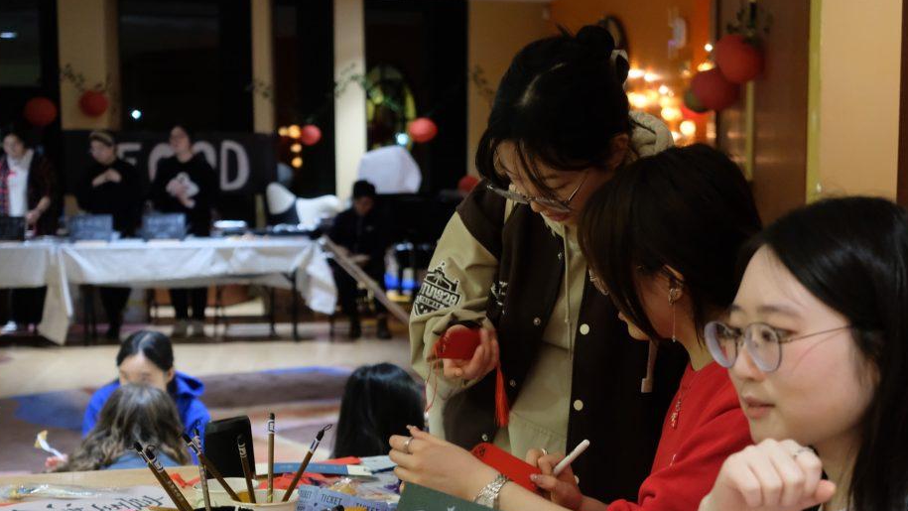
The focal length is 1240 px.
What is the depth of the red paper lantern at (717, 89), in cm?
714.5
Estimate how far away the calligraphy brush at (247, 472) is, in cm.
179.4
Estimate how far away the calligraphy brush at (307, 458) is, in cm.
187.5
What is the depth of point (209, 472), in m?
1.846
